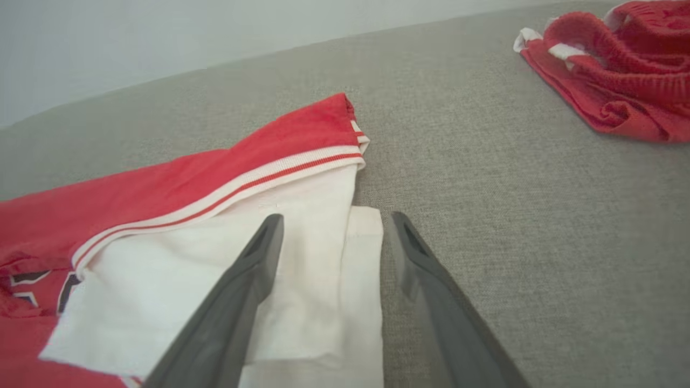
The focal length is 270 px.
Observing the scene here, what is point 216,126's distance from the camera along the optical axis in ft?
0.73

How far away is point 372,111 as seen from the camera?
0.20 m

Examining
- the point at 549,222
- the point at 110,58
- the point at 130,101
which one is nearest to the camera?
the point at 549,222

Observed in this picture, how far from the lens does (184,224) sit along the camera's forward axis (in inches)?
5.73

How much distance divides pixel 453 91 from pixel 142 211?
0.23m

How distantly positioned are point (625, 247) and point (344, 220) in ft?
0.42

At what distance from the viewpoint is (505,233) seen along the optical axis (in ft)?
0.42

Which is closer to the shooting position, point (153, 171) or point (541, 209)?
point (541, 209)

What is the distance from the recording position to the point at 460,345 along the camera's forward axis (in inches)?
2.41

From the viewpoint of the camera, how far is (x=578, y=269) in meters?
0.11

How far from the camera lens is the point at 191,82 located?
1.013 ft

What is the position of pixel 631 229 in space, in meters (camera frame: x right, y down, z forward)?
(0.133, 0.008, 0.118)

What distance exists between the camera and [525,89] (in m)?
0.19

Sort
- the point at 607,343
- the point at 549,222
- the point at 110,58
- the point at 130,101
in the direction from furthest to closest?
the point at 110,58, the point at 130,101, the point at 549,222, the point at 607,343

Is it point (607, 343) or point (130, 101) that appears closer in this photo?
point (607, 343)

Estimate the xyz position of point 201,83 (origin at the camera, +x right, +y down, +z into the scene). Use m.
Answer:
(-0.167, -0.150, 0.300)

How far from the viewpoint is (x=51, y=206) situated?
0.19m

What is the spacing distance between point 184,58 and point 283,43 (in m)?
0.21

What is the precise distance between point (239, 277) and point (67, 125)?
39.1 cm

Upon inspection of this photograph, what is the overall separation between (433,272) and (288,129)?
0.415 feet

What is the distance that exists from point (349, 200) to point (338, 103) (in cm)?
6.9

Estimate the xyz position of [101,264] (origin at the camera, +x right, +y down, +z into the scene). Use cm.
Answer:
(-12.5, 2.6, 13.0)

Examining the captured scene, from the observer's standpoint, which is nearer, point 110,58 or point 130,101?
point 130,101
